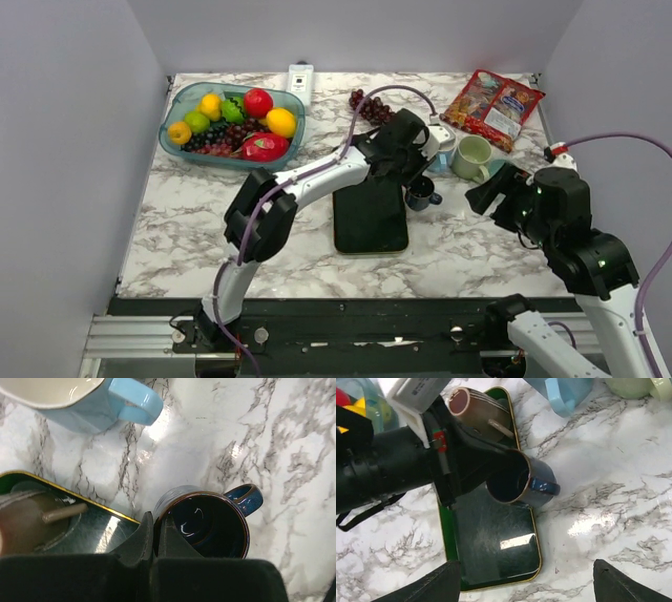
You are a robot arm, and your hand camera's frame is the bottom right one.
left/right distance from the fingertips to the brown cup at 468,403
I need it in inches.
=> left 3.4 in
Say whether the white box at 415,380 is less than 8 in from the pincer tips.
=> yes
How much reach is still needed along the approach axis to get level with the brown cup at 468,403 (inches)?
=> about 11.9 in
